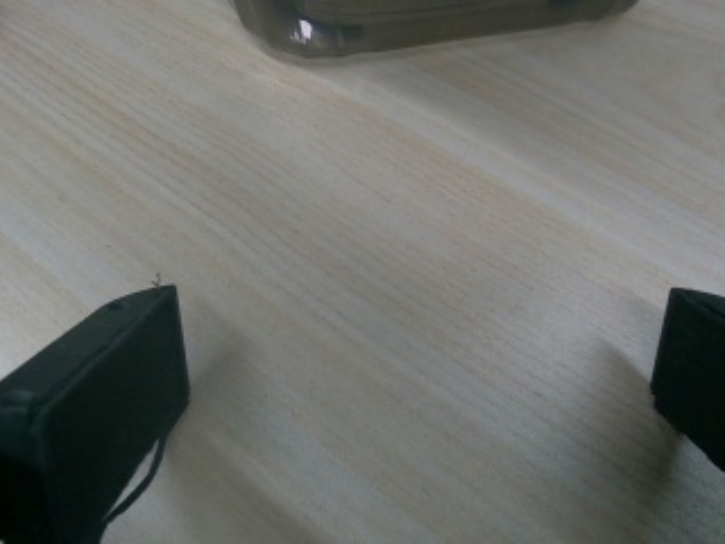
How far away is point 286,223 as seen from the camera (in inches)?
4.56

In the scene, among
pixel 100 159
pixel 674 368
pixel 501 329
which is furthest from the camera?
pixel 100 159

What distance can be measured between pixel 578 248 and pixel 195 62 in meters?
0.115

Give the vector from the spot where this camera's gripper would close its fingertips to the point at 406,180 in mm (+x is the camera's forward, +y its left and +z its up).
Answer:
(9, 1, 29)

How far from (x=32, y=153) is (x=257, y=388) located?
0.088 m

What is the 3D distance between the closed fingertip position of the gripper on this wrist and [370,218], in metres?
0.022

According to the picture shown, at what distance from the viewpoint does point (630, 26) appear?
0.145 m

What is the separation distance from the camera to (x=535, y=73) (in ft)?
0.449

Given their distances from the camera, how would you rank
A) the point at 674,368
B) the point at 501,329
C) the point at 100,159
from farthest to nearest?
the point at 100,159
the point at 501,329
the point at 674,368

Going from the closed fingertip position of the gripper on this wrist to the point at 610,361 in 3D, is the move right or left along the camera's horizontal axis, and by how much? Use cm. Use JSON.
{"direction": "right", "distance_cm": 3.9}

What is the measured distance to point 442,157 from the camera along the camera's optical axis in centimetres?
12.4

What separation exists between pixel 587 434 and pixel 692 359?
0.027m

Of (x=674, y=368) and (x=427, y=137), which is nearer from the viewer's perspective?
(x=674, y=368)

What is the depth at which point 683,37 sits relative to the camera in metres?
0.143

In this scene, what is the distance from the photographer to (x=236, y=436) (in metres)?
0.095

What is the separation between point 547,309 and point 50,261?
111mm

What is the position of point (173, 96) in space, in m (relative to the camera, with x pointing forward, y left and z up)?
(0.135, 0.052, 0.048)

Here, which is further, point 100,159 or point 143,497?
point 100,159

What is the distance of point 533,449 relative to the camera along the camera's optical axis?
92 millimetres

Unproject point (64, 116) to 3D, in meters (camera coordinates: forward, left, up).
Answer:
(0.132, 0.079, 0.041)

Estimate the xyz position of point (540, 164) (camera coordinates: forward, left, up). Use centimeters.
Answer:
(12.2, -4.5, 2.7)

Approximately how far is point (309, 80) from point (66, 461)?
0.112 m

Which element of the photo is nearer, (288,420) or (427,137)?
(288,420)

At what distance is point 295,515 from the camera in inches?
3.47

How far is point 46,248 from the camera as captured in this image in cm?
11.4

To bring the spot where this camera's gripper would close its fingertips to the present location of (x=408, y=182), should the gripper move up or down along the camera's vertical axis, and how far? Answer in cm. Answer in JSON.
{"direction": "up", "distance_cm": 2.8}

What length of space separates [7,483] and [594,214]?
0.118 meters
